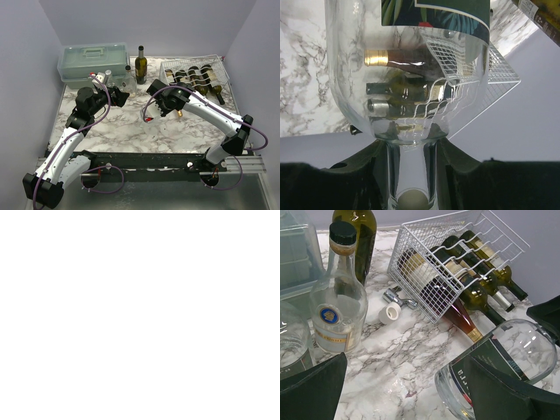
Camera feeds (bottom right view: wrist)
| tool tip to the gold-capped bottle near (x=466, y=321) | 376 mm. |
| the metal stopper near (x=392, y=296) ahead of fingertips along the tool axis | 308 mm. |
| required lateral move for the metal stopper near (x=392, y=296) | Left. |
